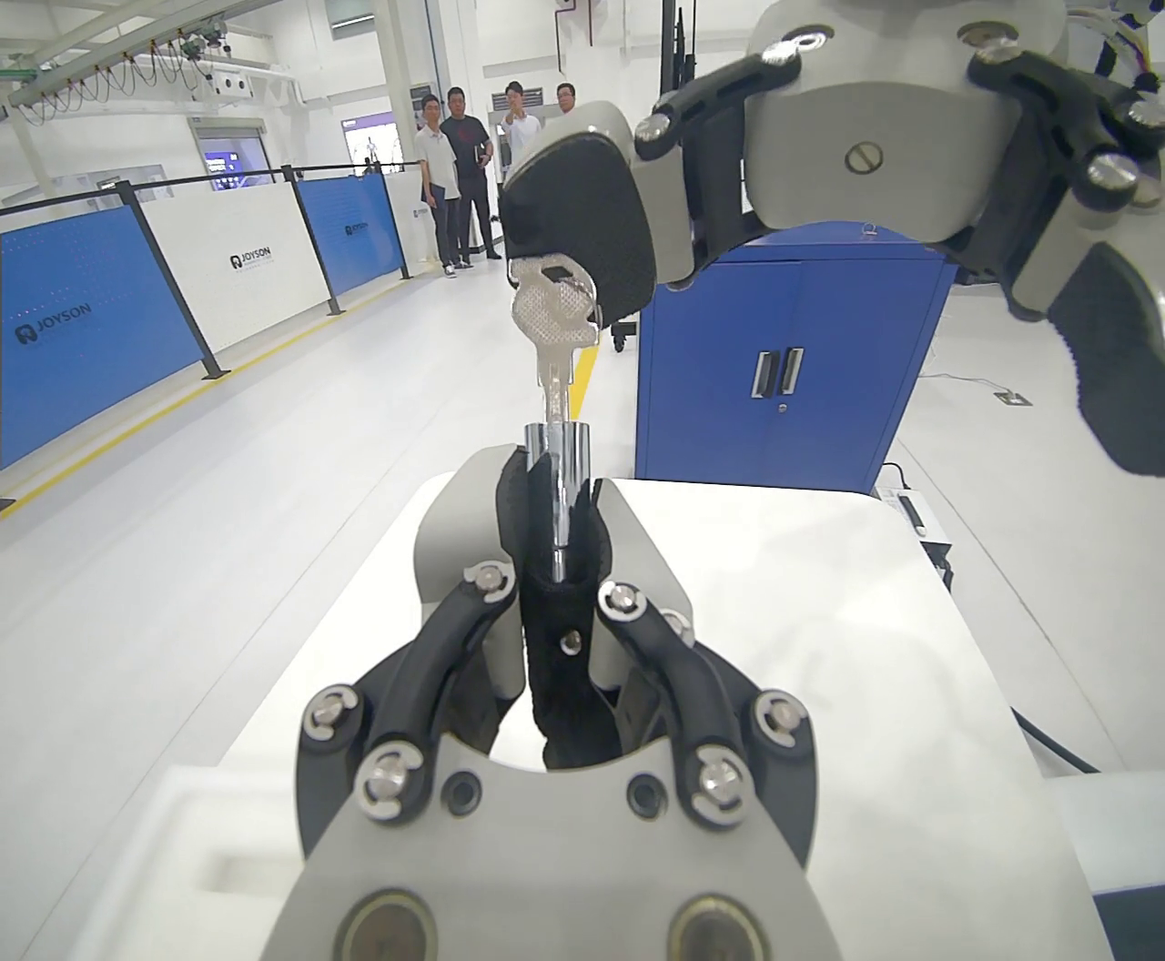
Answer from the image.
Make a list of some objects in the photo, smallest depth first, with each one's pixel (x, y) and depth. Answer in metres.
- white plastic tray: [208, 870]; 0.240 m
- blue metal cabinet: [795, 359]; 0.969 m
- white barrier panel: [244, 262]; 3.061 m
- blue barrier panel: [350, 218]; 4.055 m
- white barrier panel: [413, 219]; 4.854 m

